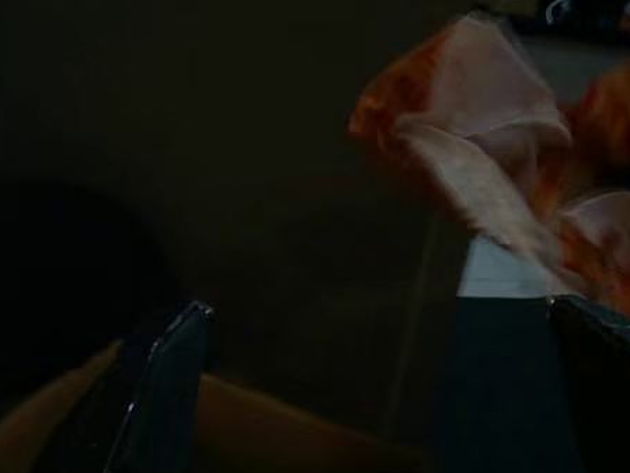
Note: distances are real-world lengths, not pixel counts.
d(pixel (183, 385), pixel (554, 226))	97 millimeters
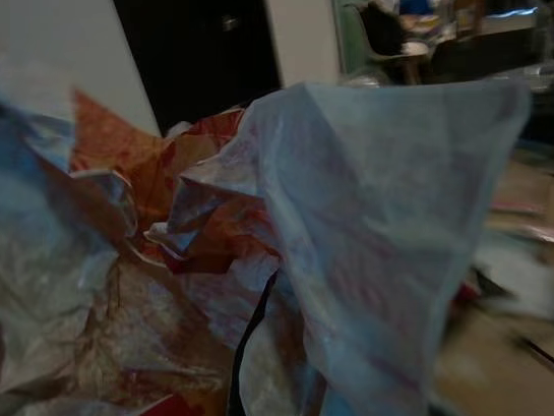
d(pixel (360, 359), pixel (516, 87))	63 millimeters
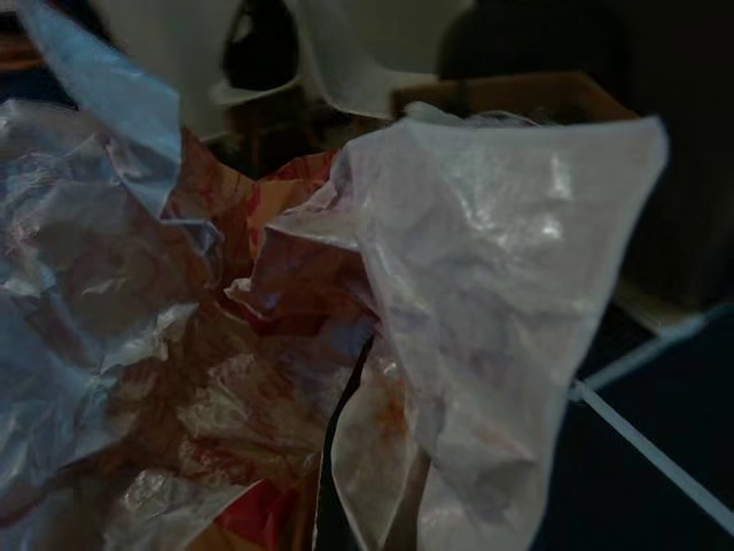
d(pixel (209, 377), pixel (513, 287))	92 millimeters
